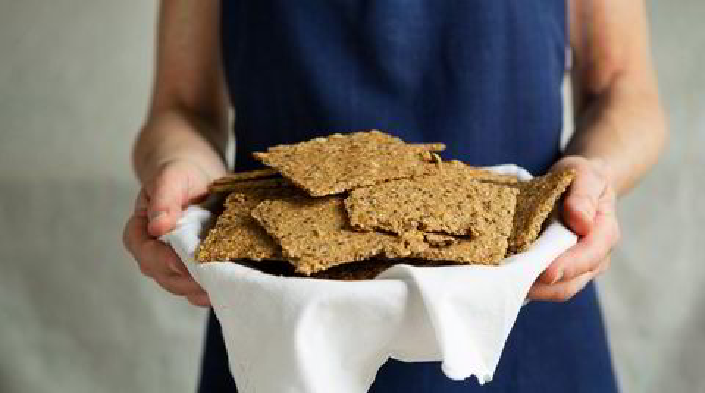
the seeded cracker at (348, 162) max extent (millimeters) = 124
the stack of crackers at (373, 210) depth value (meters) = 0.762
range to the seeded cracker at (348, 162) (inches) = 32.6
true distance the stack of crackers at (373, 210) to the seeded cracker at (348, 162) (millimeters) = 75
